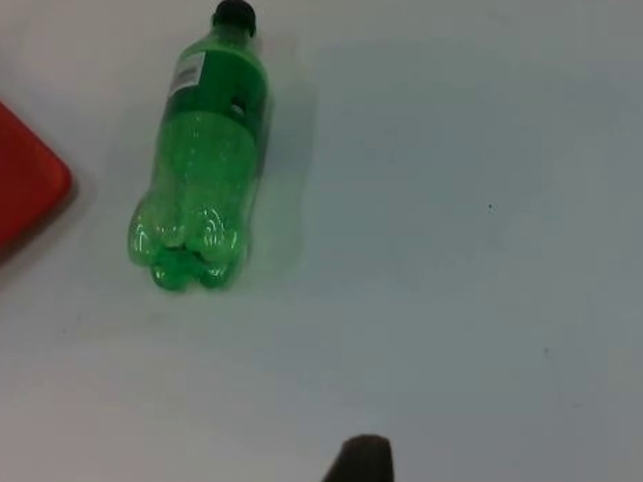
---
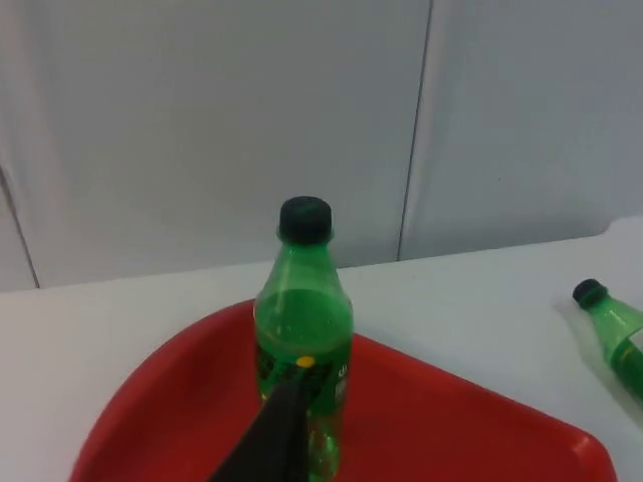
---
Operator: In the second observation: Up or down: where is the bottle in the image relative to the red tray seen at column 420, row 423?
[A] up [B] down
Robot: [A]
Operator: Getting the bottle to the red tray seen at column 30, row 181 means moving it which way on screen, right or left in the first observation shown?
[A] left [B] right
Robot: [A]
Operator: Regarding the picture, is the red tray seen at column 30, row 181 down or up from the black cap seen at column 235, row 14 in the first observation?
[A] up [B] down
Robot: [B]
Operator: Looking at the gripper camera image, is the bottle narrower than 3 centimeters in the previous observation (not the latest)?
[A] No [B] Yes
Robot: [A]
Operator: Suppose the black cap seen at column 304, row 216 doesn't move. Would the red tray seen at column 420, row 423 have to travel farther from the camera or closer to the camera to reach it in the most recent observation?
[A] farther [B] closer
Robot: [B]
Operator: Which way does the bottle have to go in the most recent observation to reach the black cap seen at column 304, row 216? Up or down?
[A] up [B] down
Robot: [A]
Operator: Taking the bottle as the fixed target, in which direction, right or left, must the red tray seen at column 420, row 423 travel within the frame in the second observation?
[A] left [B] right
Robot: [A]
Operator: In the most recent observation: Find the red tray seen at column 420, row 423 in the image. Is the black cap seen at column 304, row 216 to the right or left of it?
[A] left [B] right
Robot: [A]
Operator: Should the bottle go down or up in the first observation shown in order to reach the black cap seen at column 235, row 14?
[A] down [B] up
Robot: [B]
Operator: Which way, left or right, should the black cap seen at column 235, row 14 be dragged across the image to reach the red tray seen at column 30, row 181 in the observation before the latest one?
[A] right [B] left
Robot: [B]
